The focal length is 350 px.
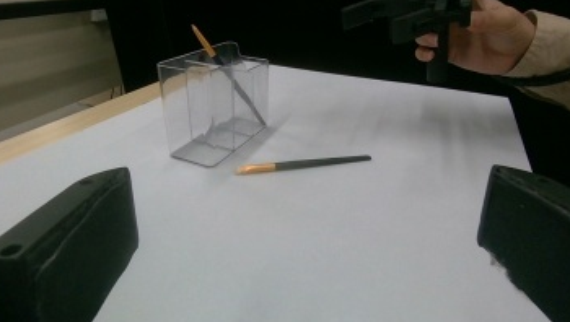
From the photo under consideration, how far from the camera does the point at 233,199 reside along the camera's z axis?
316 millimetres

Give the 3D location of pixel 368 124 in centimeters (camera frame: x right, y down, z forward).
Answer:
(11.0, -4.8, 47.0)

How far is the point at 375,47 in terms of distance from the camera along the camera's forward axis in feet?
3.322

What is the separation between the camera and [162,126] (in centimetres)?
44.3

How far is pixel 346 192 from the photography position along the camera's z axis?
1.089 ft

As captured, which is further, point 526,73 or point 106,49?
point 106,49

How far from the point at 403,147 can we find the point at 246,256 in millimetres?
246

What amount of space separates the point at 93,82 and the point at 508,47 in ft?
5.927

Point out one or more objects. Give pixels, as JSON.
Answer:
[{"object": "clear plastic organizer", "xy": [214, 104]}]

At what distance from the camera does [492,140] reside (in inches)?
17.42

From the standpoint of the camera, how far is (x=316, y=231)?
0.283 meters

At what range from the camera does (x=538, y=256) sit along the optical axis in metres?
0.078

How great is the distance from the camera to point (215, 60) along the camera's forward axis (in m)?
0.398

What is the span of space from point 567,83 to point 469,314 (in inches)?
12.80

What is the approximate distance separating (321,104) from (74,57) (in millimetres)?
1533

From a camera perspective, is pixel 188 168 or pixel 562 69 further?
pixel 562 69

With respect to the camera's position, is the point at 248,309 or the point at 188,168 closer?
the point at 248,309

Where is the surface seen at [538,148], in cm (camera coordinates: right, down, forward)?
(75.7, -3.7, 107.8)
